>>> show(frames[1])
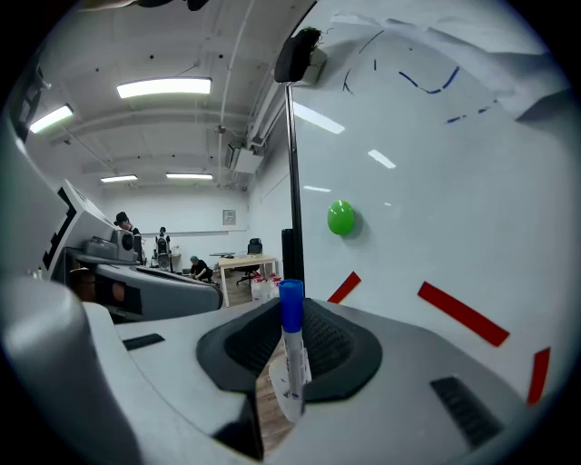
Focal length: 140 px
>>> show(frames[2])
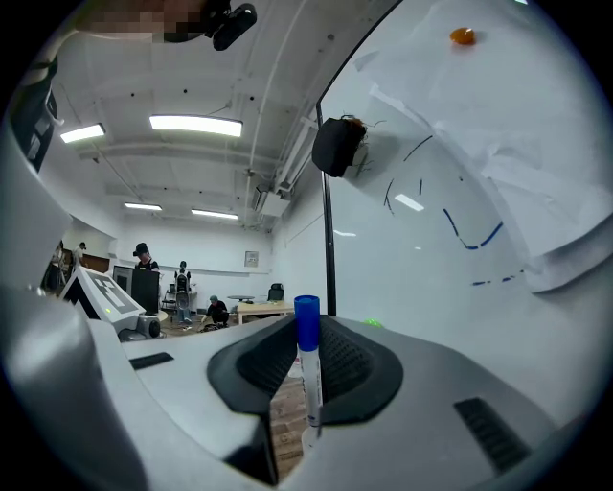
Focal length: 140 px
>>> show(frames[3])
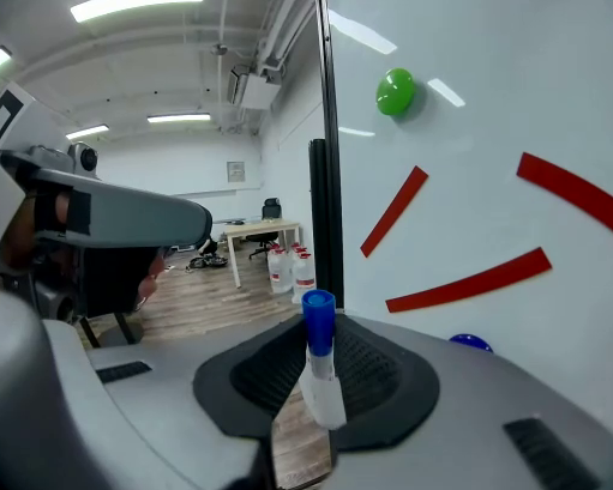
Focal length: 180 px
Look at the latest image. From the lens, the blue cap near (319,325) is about 0.11 metres away.
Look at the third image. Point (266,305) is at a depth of 1.95 metres.
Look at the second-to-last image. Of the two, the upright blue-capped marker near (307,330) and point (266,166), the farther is point (266,166).
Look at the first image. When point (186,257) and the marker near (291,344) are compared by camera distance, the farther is point (186,257).
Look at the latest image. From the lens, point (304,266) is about 1.92 metres away.
